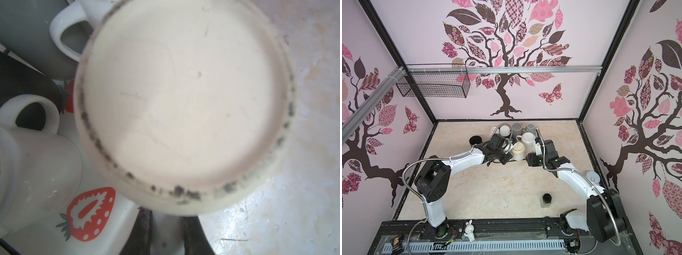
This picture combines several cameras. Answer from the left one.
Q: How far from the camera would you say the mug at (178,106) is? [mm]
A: Its depth is about 47 millimetres.
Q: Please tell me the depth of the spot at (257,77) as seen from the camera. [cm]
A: It's about 4.8 centimetres away.
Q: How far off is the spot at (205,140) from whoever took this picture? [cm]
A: The depth is 4.5 centimetres.
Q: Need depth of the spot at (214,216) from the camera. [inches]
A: The depth is 6.7 inches.
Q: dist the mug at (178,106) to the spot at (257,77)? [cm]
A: Approximately 2.8 centimetres.
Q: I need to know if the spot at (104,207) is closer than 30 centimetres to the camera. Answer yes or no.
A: yes
